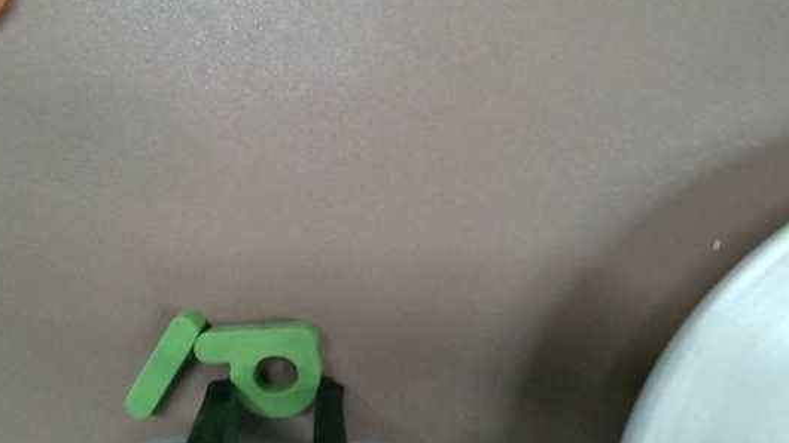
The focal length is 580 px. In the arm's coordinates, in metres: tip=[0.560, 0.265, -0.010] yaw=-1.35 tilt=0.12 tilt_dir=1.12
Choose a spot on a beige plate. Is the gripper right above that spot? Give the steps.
Beige plate: at (728, 416)
Where the gripper would land: (278, 419)
Error right in the image ≈ 0.114 m
Error up in the image ≈ 0.007 m
Image right, in the arm's axes = (cos(yaw), sin(yaw)) = (cos(-1.35), sin(-1.35)) = (0.219, -0.976)
Image up, in the arm's axes = (-sin(yaw), cos(yaw)) = (0.976, 0.219)
Move = error right × image right + error up × image up = 0.114 × (0.219, -0.976) + 0.007 × (0.976, 0.219) = (0.032, -0.110) m
Goal = tip + move = (0.560, 0.265) + (0.032, -0.110) = (0.592, 0.155) m
Distance to move = √(0.032² + (-0.110)²) = 0.115 m
Lined up (within 0.02 m)? 0.115 ≥ 0.02, so no
